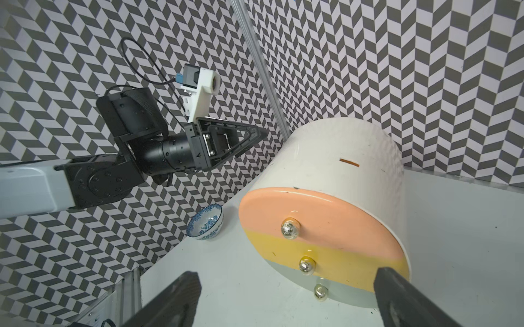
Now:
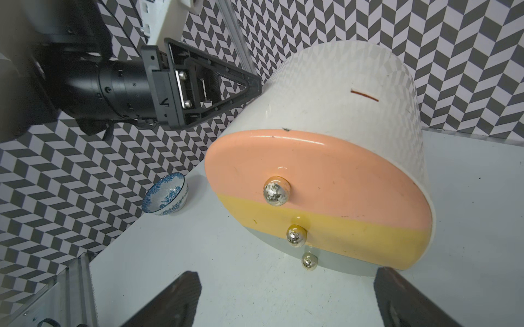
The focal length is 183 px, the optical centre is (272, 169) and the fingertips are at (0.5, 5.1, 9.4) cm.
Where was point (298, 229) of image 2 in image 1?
[309, 260]
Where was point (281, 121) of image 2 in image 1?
[292, 182]
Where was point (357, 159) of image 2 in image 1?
[342, 208]
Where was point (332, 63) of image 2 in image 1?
[328, 138]
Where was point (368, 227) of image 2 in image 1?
[359, 257]
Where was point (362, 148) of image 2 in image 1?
[344, 201]
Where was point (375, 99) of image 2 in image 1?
[356, 164]
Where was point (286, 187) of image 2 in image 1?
[297, 225]
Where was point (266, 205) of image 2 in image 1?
[282, 239]
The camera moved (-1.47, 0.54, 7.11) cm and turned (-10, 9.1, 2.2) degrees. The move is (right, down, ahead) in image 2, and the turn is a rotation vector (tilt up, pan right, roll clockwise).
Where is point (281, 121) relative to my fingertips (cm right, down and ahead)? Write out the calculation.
Same point in image 1: (292, 182)
Lens distortion: small, but non-square pixels can throw off triangulation
Estimated depth ≈ 12.4 cm
Right of the camera ≈ 0.6 cm
Down from the camera ≈ -3.0 cm
From the fingertips = (right, down, depth) − fingertips = (0.6, -3.0, 12.4) − (0.5, 5.1, 9.4) = (0.1, -8.1, 3.0) cm
Between the fingers? no
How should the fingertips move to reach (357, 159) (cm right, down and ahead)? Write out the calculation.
Same point in image 1: (342, 208)
Lens distortion: small
Without the rotation = (342, 208) rotated by (10, -9.1, -2.2) degrees = (310, 172)
Parallax in x = 310 − 357 = -47 px
Pixels from centre = 310 − 272 = 38 px
Depth = (focal length × move right − pixels from centre × move ahead) / parallax = (183 × (-1.47) − 38 × 7.11) / (-47) = (-269.01 − 270.18) / (-47) = -539.19 / (-47) = 11.5 cm
Right of the camera = (x − centre x) × depth / focal length = (357 − 272) × 11.5 / 183 = 5.3 cm
Down from the camera = (y − centre y) × depth / focal length = (159 − 169) × 11.5 / 183 = -0.6 cm
From the fingertips = (right, down, depth) − fingertips = (5.3, -0.6, 11.5) − (0.5, 5.1, 9.4) = (4.8, -5.7, 2.1) cm
Between the fingers? no
